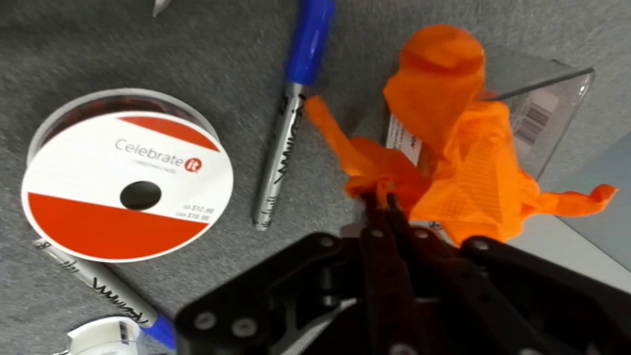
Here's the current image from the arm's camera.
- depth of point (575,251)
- Approximately 161.5 cm.
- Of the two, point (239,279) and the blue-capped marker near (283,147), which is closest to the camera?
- Point (239,279), I think.
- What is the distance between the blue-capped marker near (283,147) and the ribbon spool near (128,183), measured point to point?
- They're about 9.3 cm apart.
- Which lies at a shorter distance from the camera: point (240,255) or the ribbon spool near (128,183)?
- Going with the ribbon spool near (128,183).
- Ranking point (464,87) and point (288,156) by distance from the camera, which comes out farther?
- Point (288,156) is the farther one.
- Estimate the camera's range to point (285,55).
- 21.4 cm or so.
